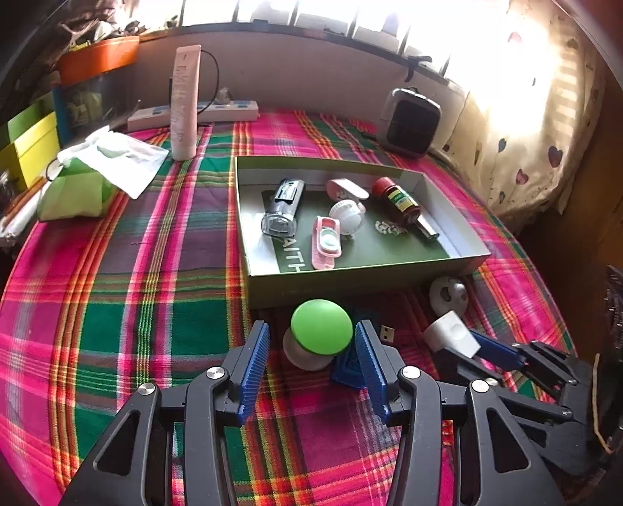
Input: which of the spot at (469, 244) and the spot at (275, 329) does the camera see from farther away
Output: spot at (469, 244)
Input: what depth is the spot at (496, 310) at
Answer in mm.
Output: 203
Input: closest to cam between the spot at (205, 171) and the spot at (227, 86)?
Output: spot at (205, 171)
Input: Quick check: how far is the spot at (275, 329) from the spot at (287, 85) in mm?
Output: 563
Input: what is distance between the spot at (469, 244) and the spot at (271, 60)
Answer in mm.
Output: 554
